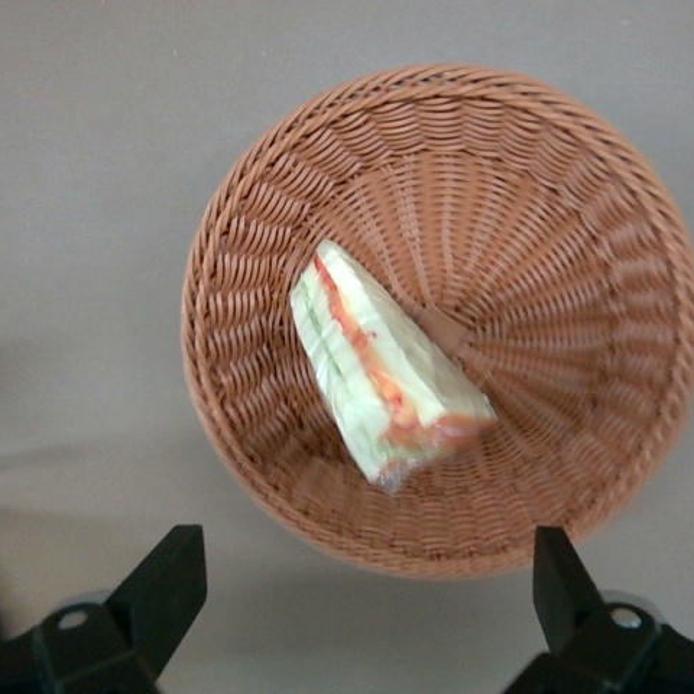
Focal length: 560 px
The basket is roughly 29.1cm across.
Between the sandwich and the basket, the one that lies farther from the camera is the basket.
